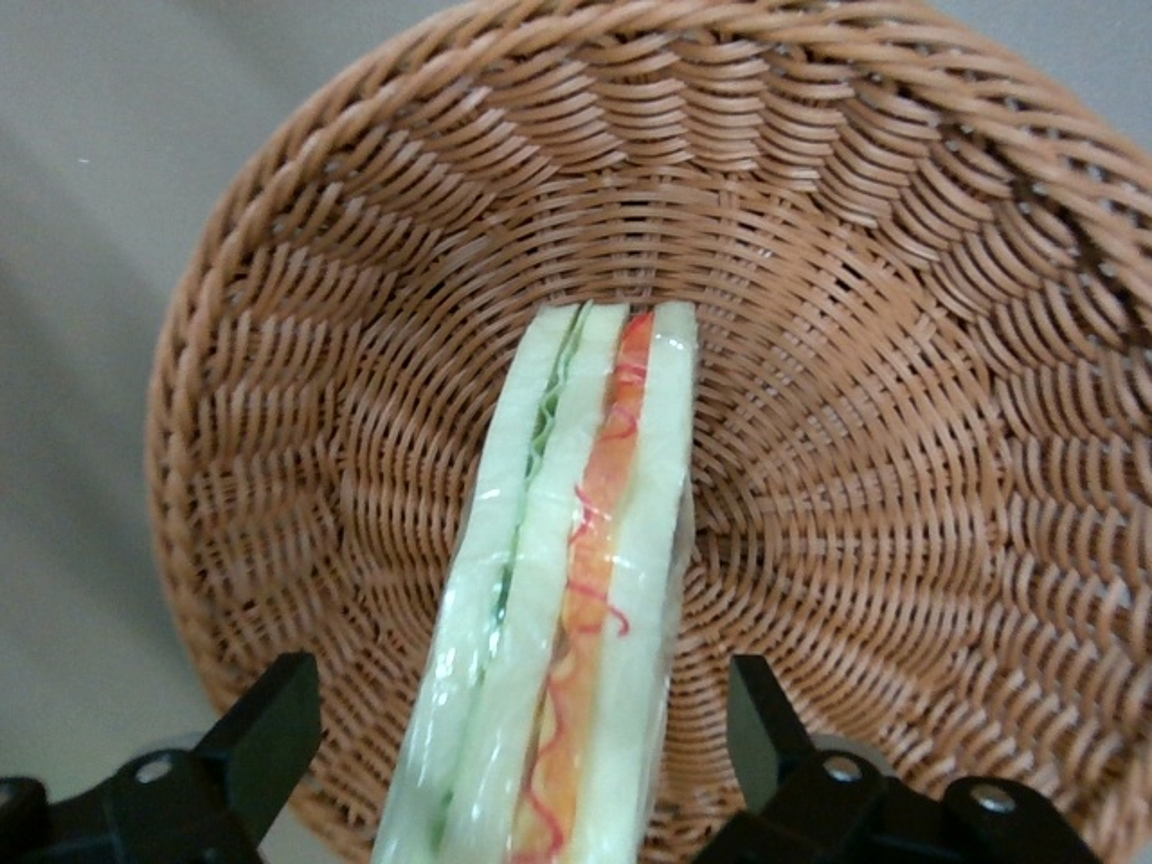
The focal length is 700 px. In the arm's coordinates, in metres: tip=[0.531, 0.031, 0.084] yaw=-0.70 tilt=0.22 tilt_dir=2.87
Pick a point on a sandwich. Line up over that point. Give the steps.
Sandwich: pixel (578, 593)
Where the gripper would land: (529, 664)
Offset right in the picture: about 0.013 m
Offset up in the picture: about 0.022 m
Picture right, in the arm's axes = (cos(yaw), sin(yaw)) = (cos(-0.70), sin(-0.70)) = (0.765, -0.644)
Picture up, in the arm's axes = (-sin(yaw), cos(yaw)) = (0.644, 0.765)
Move = offset right * picture right + offset up * picture up = 0.013 * (0.765, -0.644) + 0.022 * (0.644, 0.765) = (0.024, 0.008) m
New position = tip + move = (0.531, 0.031) + (0.024, 0.008) = (0.555, 0.039) m
Distance to move = sqrt(0.024^2 + 0.008^2) = 0.025 m
Already lined up (within 0.02 m)? 0.025 >= 0.02, so no
